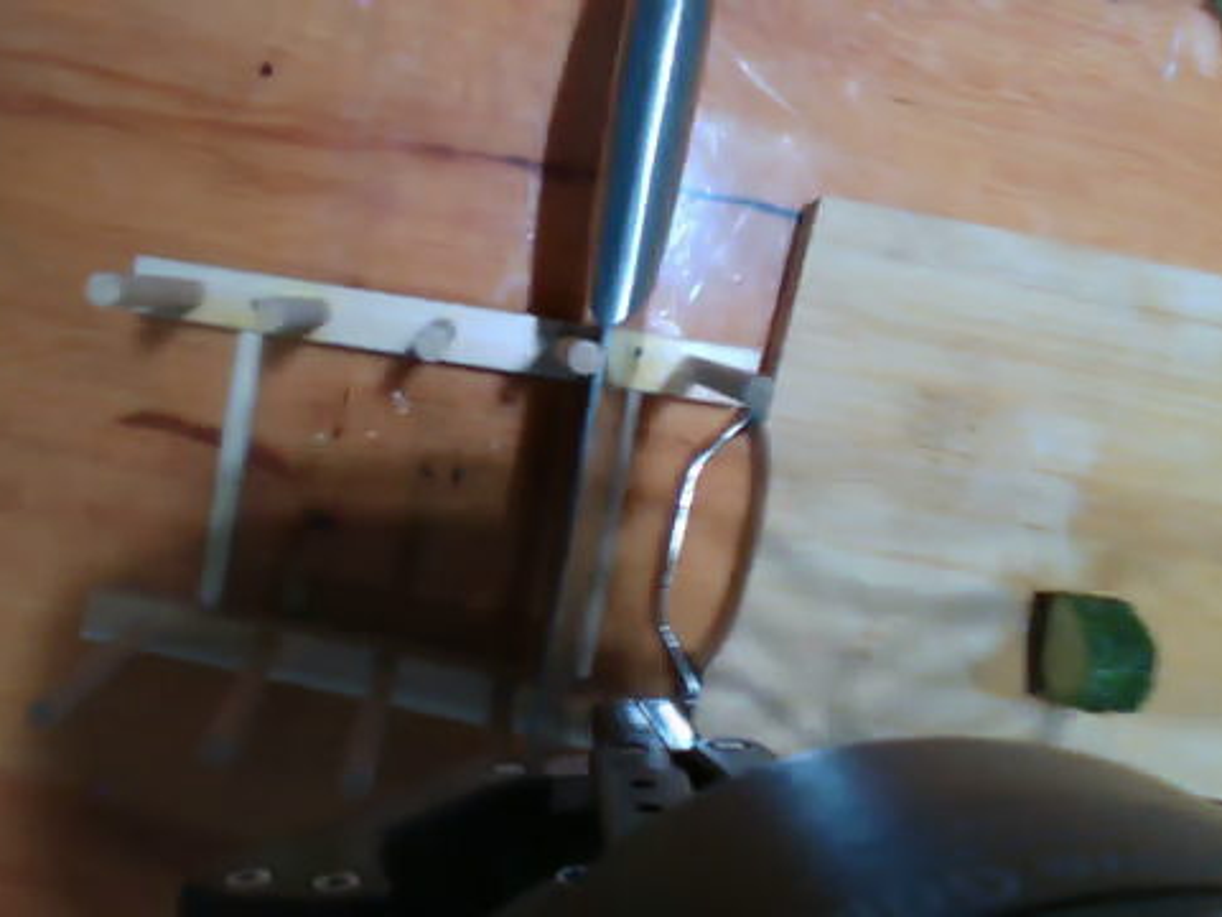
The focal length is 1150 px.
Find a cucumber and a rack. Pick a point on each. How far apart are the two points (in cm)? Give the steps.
Cucumber: at (1093, 648), depth ≈ 36.2 cm
Rack: at (355, 322), depth ≈ 38.7 cm
Gap across the image ≈ 25.6 cm
Depth gap = 38.7 − 36.2 = 2.5 cm
Total distance = √(gap across the image² + depth gap²) = √(25.6² + 2.5²) = 25.7 cm
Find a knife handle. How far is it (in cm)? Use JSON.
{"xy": [653, 154], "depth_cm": 29.6}
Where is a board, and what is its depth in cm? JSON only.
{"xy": [989, 436], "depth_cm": 38.6}
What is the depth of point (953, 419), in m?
0.385
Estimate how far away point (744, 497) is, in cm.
40.5
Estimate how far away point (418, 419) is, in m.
0.406
